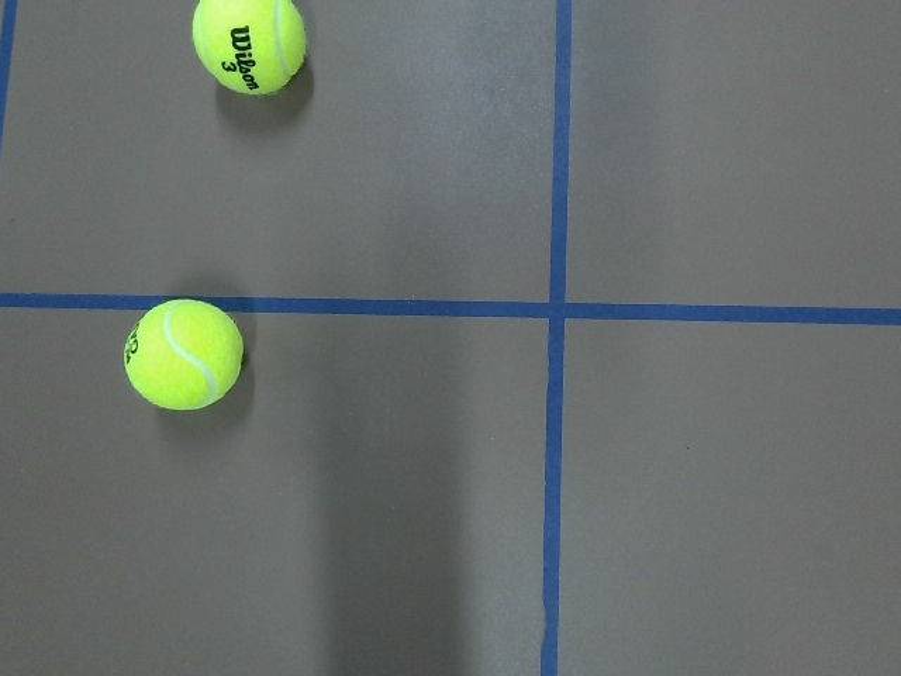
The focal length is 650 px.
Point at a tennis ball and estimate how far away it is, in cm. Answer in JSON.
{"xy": [186, 345], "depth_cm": 37.3}
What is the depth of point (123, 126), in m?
0.455
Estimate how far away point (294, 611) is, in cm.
41.6
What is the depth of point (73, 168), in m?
0.456
